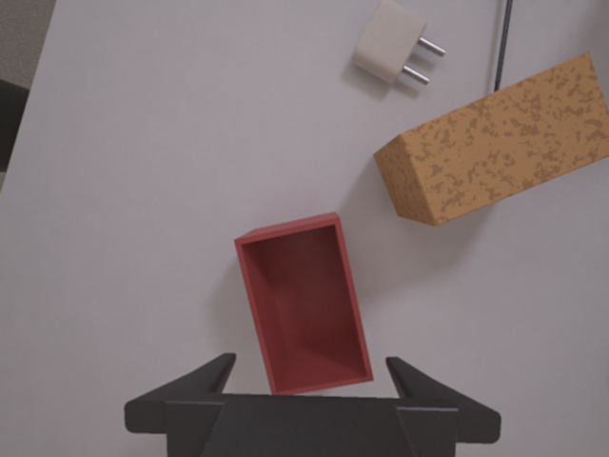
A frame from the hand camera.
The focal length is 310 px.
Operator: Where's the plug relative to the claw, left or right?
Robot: right
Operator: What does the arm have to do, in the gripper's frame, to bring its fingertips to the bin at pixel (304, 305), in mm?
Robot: left 4, up 6, forward 63
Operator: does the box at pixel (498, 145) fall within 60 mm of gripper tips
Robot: No
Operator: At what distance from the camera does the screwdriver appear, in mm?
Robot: 191
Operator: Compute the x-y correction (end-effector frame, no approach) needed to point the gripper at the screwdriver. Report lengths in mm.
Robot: right 118, up 175
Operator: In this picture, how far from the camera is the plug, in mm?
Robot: 188
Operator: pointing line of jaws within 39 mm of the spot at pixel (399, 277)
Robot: No
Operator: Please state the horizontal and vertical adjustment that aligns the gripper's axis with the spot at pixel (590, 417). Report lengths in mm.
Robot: right 200, down 74
